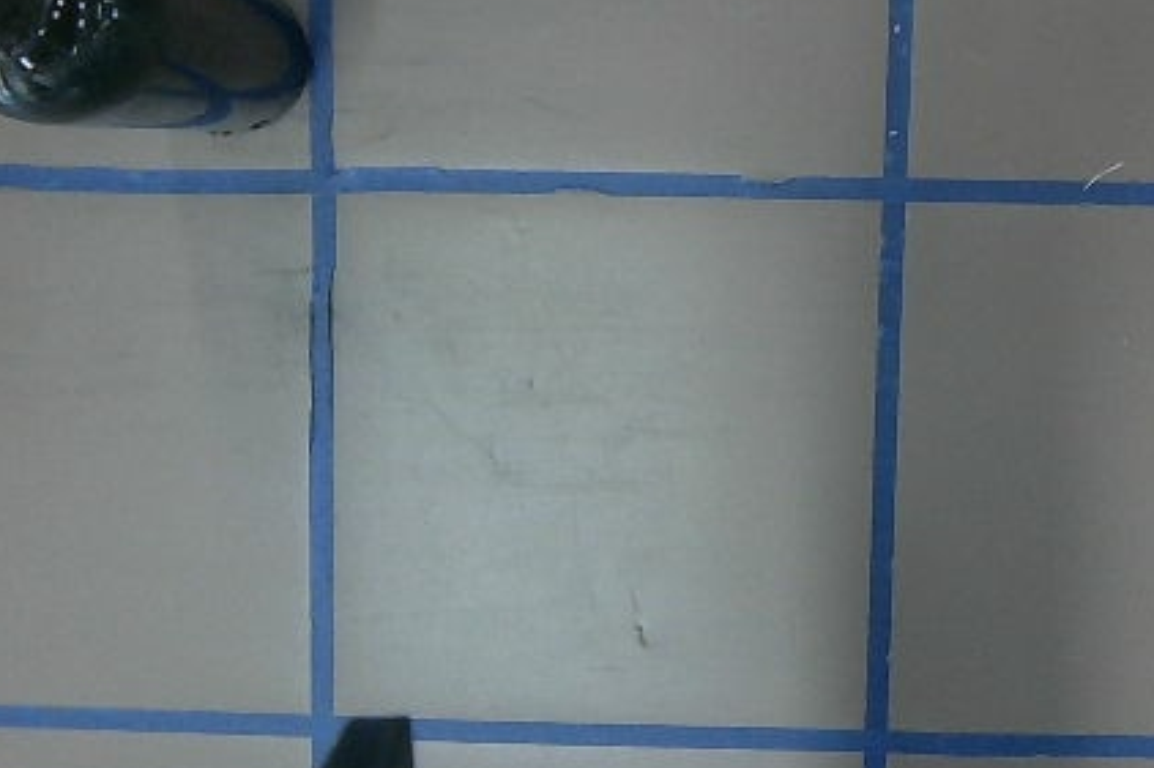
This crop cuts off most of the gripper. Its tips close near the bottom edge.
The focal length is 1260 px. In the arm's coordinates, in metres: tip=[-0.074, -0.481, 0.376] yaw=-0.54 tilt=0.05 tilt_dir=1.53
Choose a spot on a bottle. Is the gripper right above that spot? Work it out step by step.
Bottle: pixel (64, 12)
Going straight down, the gripper lands at: (745, 368)
Offset right in the image: about -0.197 m
Offset up in the image: about 0.126 m
Image right, in the arm's axes = (cos(yaw), sin(yaw)) = (cos(-0.54), sin(-0.54)) = (0.858, -0.514)
Image up, in the arm's axes = (-sin(yaw), cos(yaw)) = (0.514, 0.858)
Move = offset right * image right + offset up * image up = -0.197 * (0.858, -0.514) + 0.126 * (0.514, 0.858) = (-0.104, 0.209) m
Goal = tip + move = (-0.074, -0.481) + (-0.104, 0.209) = (-0.178, -0.272) m
Distance to move = sqrt((-0.104)^2 + 0.209^2) = 0.233 m
Lined up (within 0.02 m)? 0.233 >= 0.02, so no
